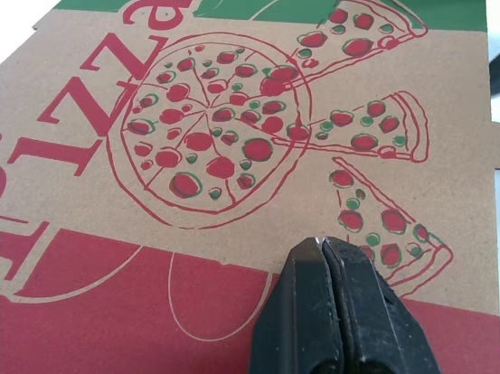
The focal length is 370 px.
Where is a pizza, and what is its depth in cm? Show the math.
Location: (409, 255)
Opposite edges: (329, 177), (431, 278)
Size in the image = sqrt((431 - 329)**2 + (278 - 177)**2) = 144 px
Actual size ~ 4.3 cm
Depth = focal length * actual size / size in the image = 370 * 4.3 / 144 = 11.0 cm
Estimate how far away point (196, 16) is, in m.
0.171
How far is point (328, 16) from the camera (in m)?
0.160
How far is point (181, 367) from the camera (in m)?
0.089
